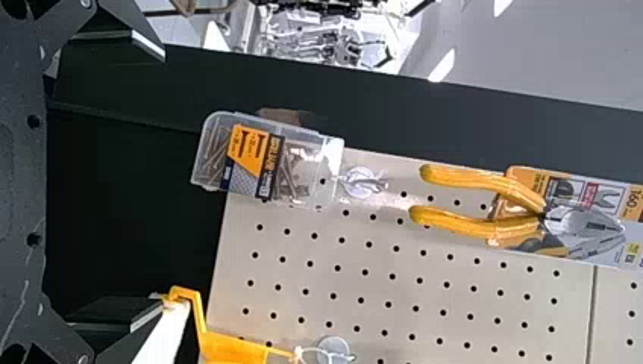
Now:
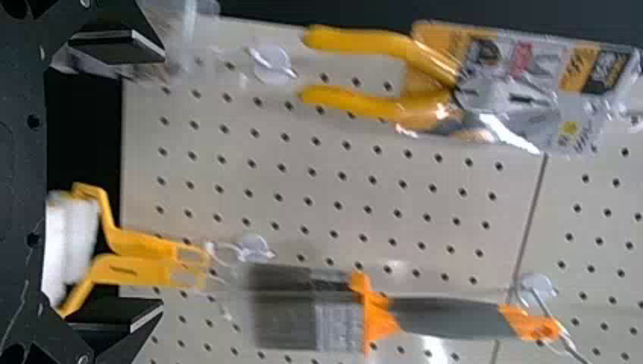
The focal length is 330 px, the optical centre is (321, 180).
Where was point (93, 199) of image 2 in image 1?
[187, 302]
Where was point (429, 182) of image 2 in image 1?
[498, 287]
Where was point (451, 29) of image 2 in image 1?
[535, 171]
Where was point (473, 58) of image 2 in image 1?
[552, 193]
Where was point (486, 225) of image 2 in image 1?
[551, 329]
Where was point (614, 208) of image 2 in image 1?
out of view
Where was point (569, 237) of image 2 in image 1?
[630, 342]
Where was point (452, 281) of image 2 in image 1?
out of view
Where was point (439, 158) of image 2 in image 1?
[503, 265]
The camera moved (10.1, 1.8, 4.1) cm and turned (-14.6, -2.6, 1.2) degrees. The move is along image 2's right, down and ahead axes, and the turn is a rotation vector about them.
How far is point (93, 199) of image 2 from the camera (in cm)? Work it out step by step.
In image 1: (187, 302)
Lens distortion: small
Corrected for the turn = (187, 302) rotated by (14.6, 2.6, -1.2) degrees = (213, 214)
Disparity in x = 213 - 93 = 120 px
Pixels from centre = 213 - 321 = -108 px
Depth = (focal length × move right - pixels from centre × move ahead) / disparity = (330 × 10.1 - (-108) × 4.1) / 120 = (3333 - (-442.8)) / 120 = 3775.8 / 120 = 31.5 cm
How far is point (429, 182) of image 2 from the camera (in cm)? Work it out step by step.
In image 1: (498, 287)
Lens distortion: small
Corrected for the turn = (498, 287) rotated by (14.6, 2.6, -1.2) degrees = (510, 197)
Disparity in x = 510 - 429 = 81 px
Pixels from centre = 510 - 321 = 189 px
Depth = (focal length × move right - pixels from centre × move ahead) / disparity = (330 × 10.1 - 189 × 4.1) / 81 = (3333 - 774.9) / 81 = 2558.1 / 81 = 31.6 cm
